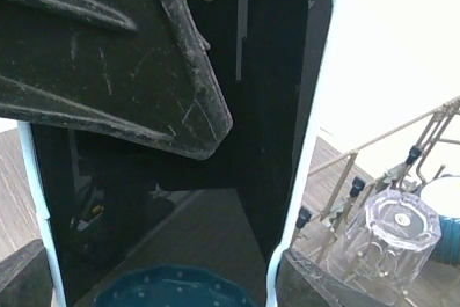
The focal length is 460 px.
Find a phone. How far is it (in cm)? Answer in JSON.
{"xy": [165, 242], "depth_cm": 14.4}
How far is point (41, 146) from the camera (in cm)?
11.9
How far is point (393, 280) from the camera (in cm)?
41.0
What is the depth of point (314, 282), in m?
0.111
